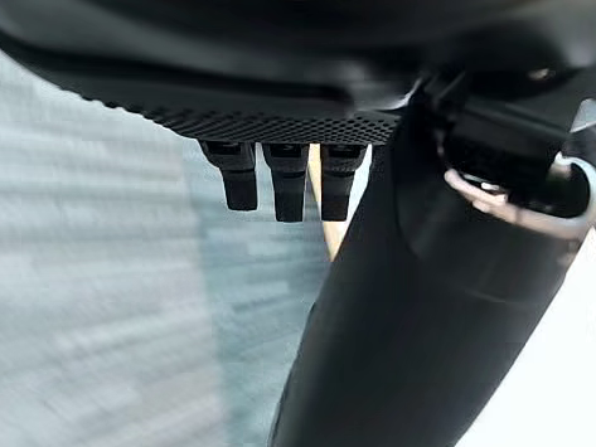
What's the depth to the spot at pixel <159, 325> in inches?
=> 28.3
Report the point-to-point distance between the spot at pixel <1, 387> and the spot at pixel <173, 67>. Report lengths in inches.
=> 26.6
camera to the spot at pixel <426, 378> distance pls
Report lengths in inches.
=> 2.4
